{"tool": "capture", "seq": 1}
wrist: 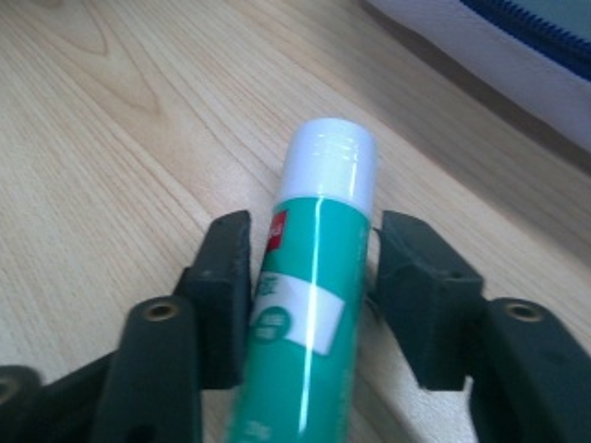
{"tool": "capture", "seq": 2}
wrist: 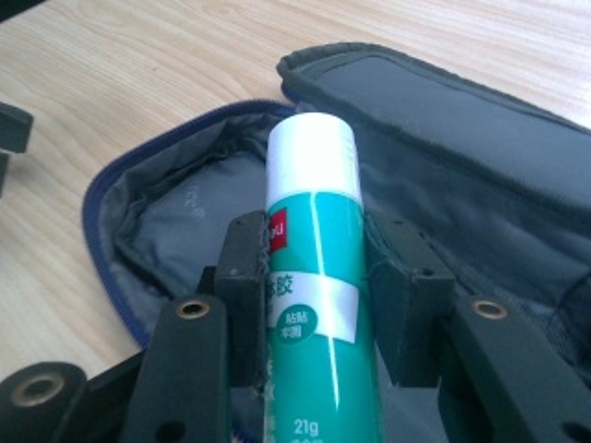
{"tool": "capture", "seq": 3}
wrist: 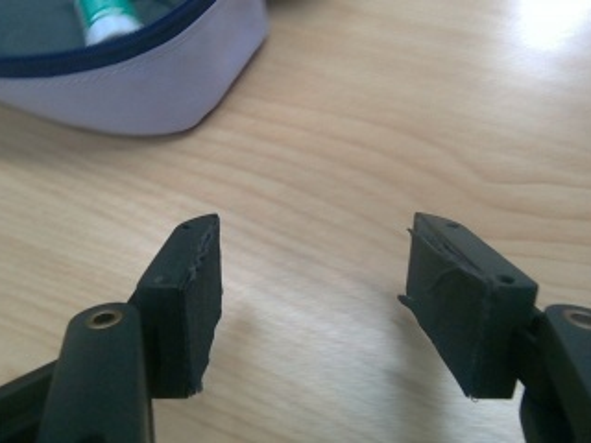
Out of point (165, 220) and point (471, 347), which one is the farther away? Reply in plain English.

Farther: point (165, 220)

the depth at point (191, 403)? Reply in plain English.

4.1 in.

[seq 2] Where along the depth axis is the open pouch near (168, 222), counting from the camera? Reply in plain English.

Its depth is about 7.8 in.

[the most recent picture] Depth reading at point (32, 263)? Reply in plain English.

Looks like 5.1 in.

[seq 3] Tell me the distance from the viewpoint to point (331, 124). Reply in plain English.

It's roughly 6.3 in from the lens.

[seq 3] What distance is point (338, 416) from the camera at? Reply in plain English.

3.9 in, roughly.

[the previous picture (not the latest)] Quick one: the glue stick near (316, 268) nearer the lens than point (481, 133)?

Yes

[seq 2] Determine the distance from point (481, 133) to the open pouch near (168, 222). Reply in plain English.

6.2 in

